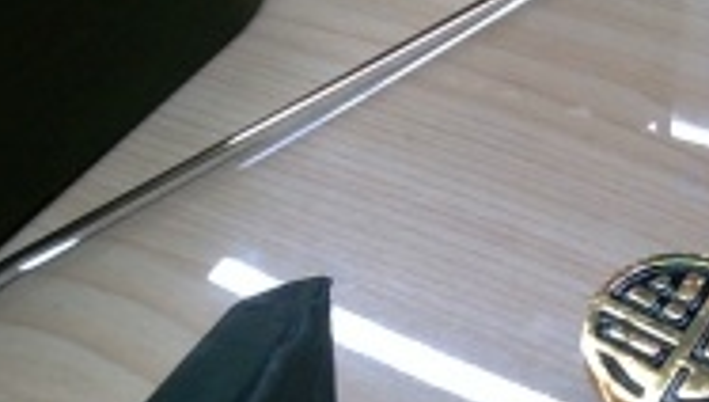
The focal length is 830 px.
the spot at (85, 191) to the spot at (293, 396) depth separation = 6 in
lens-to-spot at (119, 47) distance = 9 in
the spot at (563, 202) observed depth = 7 in
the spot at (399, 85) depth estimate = 9 in
